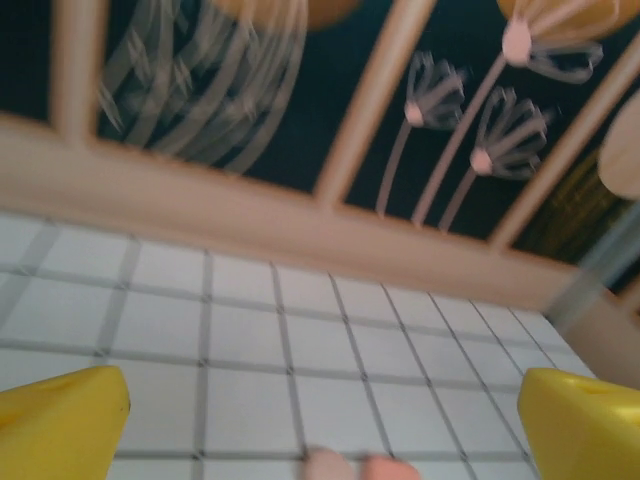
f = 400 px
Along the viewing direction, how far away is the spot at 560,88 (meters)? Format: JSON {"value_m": 0.574}
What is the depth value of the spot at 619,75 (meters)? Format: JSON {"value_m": 0.579}
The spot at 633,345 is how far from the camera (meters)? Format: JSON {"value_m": 0.730}
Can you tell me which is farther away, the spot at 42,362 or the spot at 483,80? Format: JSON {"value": "spot at 483,80"}
